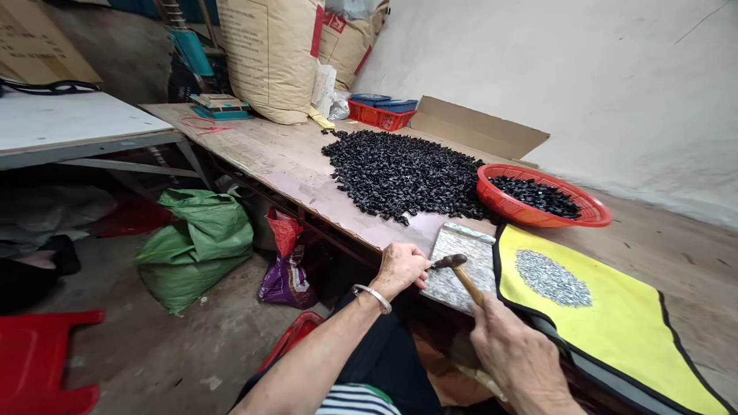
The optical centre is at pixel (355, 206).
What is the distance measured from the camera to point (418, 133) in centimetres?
97.2

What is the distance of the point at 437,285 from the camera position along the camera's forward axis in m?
0.29

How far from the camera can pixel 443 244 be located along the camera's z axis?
14.40 inches

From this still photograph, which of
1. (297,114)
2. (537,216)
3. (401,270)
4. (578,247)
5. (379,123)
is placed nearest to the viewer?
(401,270)

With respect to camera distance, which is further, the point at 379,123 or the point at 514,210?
the point at 379,123

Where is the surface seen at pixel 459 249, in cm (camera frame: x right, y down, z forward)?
(20.8, 11.5, 36.3)

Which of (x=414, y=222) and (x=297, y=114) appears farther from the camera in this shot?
(x=297, y=114)

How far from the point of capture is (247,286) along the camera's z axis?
3.009 feet

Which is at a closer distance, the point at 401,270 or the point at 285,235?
the point at 401,270

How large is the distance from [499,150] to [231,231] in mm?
1320

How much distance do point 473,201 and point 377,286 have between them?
44.6 cm

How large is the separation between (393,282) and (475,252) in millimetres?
232

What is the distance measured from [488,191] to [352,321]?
478mm

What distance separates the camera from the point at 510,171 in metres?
0.58

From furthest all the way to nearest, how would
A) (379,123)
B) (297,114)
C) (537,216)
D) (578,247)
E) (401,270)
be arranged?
(379,123) → (297,114) → (578,247) → (537,216) → (401,270)

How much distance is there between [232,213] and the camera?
0.65 metres

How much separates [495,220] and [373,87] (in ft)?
3.59

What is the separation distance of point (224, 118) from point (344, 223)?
0.80 metres

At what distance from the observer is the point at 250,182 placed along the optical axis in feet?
2.13

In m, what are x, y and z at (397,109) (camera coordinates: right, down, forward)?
(0.194, -0.587, 0.835)

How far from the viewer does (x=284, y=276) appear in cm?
75.8

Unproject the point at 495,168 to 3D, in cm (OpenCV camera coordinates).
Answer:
(43.2, -15.6, 56.0)

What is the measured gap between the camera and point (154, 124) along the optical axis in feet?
1.90
